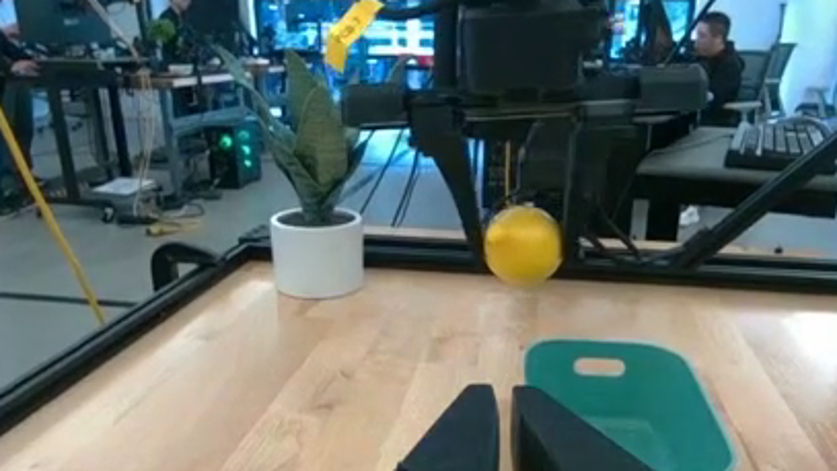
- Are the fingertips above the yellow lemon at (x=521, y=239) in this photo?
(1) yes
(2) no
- 2
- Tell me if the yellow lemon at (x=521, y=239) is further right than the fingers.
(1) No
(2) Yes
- 2
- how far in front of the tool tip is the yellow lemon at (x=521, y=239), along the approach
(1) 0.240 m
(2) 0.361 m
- 1
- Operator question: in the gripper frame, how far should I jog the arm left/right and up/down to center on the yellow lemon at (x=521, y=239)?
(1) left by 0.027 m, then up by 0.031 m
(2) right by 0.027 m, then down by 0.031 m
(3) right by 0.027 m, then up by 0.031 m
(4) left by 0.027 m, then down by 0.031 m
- 2
